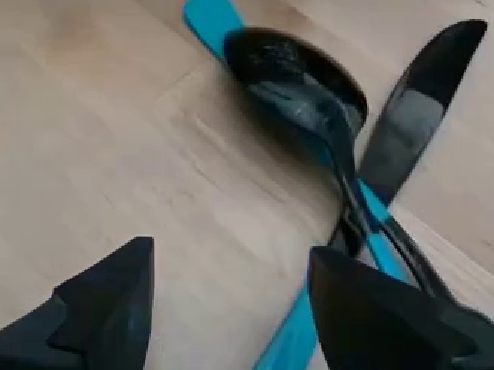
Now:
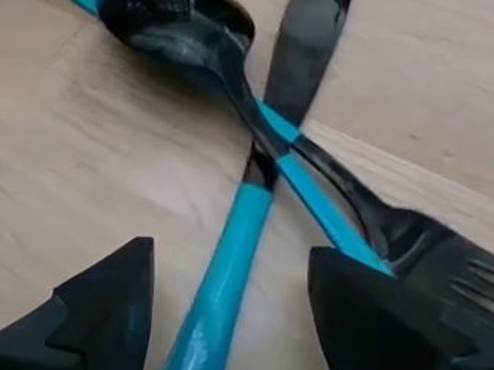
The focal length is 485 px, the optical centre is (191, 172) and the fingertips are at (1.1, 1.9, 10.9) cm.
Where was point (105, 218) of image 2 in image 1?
[197, 248]
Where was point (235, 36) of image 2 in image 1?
[346, 109]
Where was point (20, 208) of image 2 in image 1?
[119, 218]
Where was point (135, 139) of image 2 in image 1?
[235, 181]
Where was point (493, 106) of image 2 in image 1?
out of view
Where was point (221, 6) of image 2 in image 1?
[334, 76]
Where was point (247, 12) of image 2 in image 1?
[359, 88]
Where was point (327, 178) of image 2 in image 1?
[405, 263]
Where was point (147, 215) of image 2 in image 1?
[234, 254]
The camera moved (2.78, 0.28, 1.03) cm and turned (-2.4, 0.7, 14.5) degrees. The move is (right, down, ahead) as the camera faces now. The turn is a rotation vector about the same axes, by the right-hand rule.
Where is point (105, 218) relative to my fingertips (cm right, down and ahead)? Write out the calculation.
In image 1: (197, 248)
Lens distortion: small
Without the rotation = (197, 248) rotated by (2.4, -0.7, -14.5) degrees = (207, 224)
Parallax in x = 207 − 105 = 102 px
Pixels from centre = 207 − 191 = 16 px
Depth = (focal length × move right − pixels from centre × move ahead) / parallax = (485 × 2.78 − 16 × 1.03) / 102 = (1348.3 − 16.48) / 102 = 1331.82 / 102 = 13.1 cm
Right of the camera = (x − centre x) × depth / focal length = (105 − 191) × 13.1 / 485 = -2.3 cm
Down from the camera = (y − centre y) × depth / focal length = (218 − 172) × 13.1 / 485 = 1.2 cm
From the fingertips = (right, down, depth) − fingertips = (-2.3, 1.2, 13.1) − (1.1, 1.9, 10.9) = (-3.4, -0.7, 2.2) cm
Between the fingers? no
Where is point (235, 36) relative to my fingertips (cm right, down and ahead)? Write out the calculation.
In image 1: (346, 109)
Lens distortion: small
Without the rotation = (346, 109) rotated by (2.4, -0.7, -14.5) degrees = (317, 52)
Parallax in x = 317 − 235 = 82 px
Pixels from centre = 317 − 191 = 126 px
Depth = (focal length × move right − pixels from centre × move ahead) / parallax = (485 × 2.78 − 126 × 1.03) / 82 = (1348.3 − 129.78) / 82 = 1218.52 / 82 = 14.9 cm
Right of the camera = (x − centre x) × depth / focal length = (235 − 191) × 14.9 / 485 = 1.4 cm
Down from the camera = (y − centre y) × depth / focal length = (36 − 172) × 14.9 / 485 = -4.2 cm
From the fingertips = (right, down, depth) − fingertips = (1.4, -4.2, 14.9) − (1.1, 1.9, 10.9) = (0.3, -6.1, 4.0) cm
Between the fingers? no
